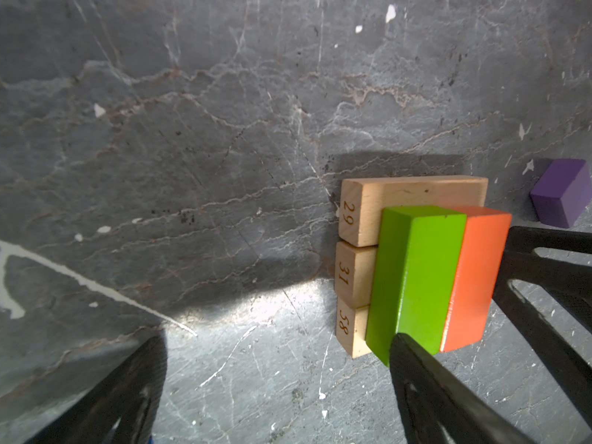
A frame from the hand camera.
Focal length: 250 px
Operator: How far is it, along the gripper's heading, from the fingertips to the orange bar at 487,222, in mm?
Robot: Roughly 28 millimeters.
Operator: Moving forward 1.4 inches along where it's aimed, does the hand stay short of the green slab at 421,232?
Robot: no
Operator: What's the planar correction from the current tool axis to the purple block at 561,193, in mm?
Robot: Shift 170 millimeters right and 29 millimeters up.
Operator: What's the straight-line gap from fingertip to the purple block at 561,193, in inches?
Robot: The gap is 7.4 inches.
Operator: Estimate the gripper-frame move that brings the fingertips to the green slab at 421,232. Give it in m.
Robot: It's 0.053 meters right, 0.040 meters up and 0.016 meters forward in the gripper's frame.
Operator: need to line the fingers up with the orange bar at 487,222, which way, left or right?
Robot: Right, no doubt.
